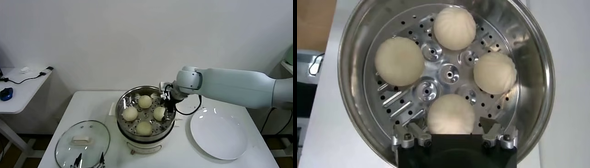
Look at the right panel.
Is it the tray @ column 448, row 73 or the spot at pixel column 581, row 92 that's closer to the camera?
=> The tray @ column 448, row 73.
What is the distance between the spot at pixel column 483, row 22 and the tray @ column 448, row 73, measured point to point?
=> 12.9 cm.
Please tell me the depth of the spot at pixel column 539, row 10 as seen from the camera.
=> 48.3 cm.
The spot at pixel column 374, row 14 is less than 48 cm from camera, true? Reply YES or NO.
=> YES.
